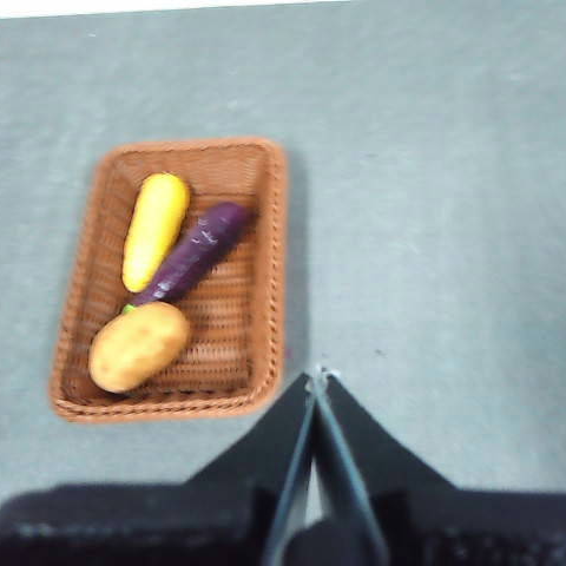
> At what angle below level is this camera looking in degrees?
63 degrees
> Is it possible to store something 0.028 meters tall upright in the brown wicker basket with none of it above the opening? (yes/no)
yes
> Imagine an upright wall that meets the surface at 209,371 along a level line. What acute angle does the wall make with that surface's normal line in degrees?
2 degrees
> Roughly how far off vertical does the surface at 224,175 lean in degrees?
15 degrees
